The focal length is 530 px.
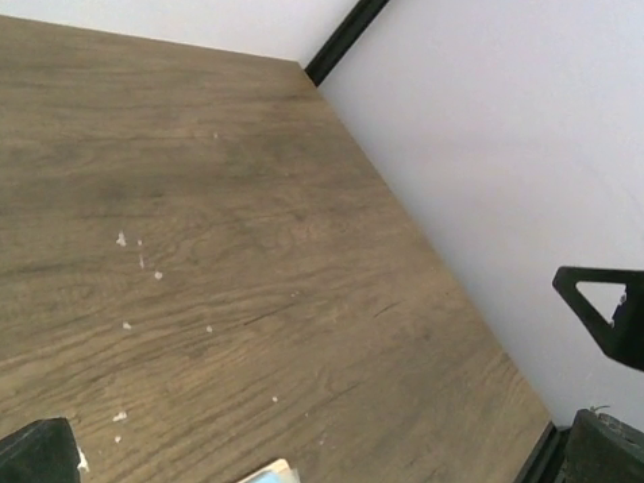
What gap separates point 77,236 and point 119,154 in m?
0.121

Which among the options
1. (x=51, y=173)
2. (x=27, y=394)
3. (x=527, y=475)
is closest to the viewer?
(x=27, y=394)

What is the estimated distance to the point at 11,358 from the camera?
352 mm

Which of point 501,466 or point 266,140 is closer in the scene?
point 501,466

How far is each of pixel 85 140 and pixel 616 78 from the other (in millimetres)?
656

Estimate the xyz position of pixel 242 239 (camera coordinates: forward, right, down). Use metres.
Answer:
(0.569, -0.086, -0.002)

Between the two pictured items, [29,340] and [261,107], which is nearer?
[29,340]

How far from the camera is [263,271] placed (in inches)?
22.04

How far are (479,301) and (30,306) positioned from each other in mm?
661

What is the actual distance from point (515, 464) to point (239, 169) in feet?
1.611

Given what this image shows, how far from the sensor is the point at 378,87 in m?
0.910

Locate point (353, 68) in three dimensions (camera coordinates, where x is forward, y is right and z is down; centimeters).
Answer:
(93.5, 5.4, -30.4)

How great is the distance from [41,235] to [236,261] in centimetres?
18.7

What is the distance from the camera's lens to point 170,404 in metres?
0.405

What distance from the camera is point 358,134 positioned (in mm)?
942

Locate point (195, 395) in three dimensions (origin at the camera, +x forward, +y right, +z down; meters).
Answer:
(0.422, -0.102, 0.125)

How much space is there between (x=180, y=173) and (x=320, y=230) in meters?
0.191

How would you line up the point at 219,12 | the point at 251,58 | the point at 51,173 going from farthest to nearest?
the point at 251,58 → the point at 219,12 → the point at 51,173

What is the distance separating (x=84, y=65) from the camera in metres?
0.577

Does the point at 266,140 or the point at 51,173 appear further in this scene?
the point at 266,140

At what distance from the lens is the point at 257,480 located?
1.309 ft

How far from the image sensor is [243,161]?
65.5 cm

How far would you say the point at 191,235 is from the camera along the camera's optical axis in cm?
52.5
